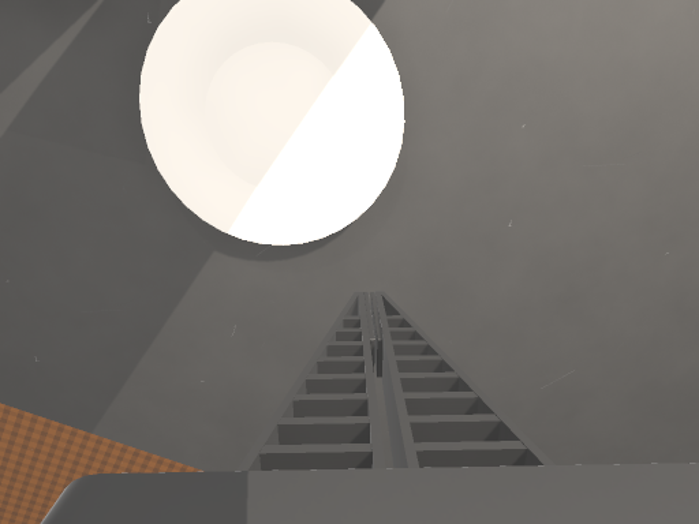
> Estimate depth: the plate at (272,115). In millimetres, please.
About 292mm
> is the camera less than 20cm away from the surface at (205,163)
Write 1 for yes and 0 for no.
0
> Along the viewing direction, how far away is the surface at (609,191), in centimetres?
About 32.9cm
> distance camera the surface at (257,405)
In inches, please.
About 15.5in
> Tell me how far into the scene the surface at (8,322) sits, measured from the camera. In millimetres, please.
About 348mm
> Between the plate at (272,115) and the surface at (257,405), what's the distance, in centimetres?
About 25.9cm
